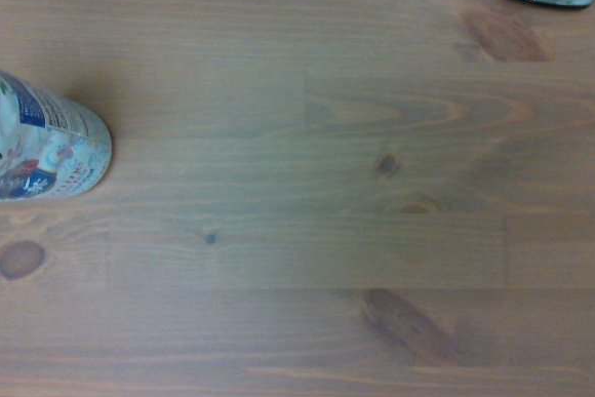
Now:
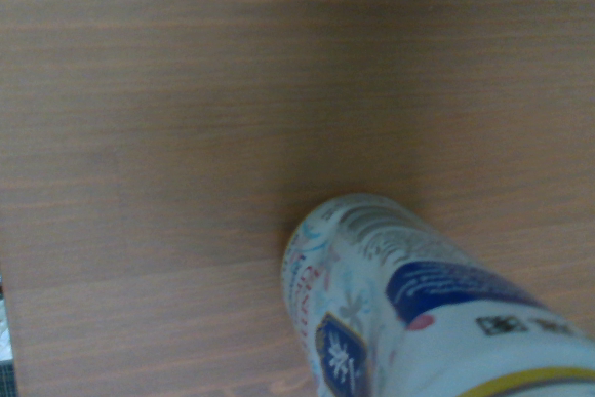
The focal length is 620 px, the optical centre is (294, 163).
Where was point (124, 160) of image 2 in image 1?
out of view
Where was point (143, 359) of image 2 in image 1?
out of view
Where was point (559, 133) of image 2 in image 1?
[200, 82]
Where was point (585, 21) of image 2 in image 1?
[217, 16]
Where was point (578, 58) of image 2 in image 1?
[213, 38]
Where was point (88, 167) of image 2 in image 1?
out of view
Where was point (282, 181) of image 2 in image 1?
hidden
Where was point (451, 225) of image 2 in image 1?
[130, 131]
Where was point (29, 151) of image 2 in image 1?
out of view
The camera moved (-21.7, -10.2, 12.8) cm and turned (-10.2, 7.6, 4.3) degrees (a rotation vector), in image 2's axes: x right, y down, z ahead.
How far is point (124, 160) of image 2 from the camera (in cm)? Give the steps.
Match in image 1: out of view, so can't triangulate
Estimated depth ≈ 21.8 cm
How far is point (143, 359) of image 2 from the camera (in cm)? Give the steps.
Match in image 1: out of view, so can't triangulate
Estimated depth ≈ 22.8 cm
